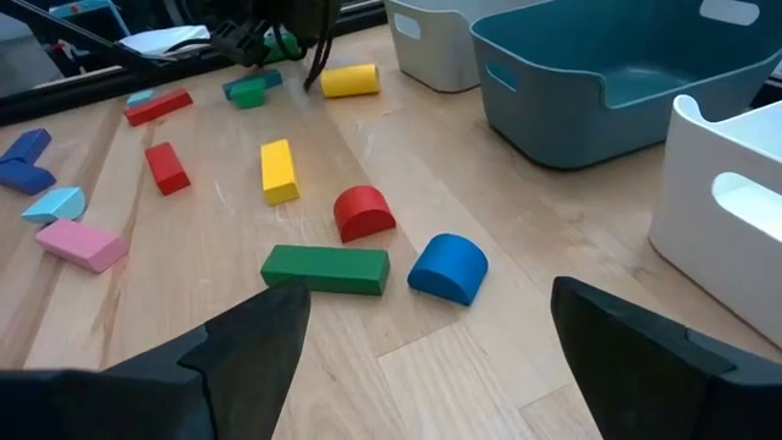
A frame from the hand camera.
Scanning the image like a line of Arabic text, which would you come to first, the blue half-round block seen at (446,275) or the long pink block seen at (91,248)?
A) the blue half-round block
B) the long pink block
Answer: A
Which way, rightward or leftward in the camera's view, must the red block seen at (362,213) be slid to knock into the long pink block seen at (91,248)?
A) rightward
B) leftward
Answer: B
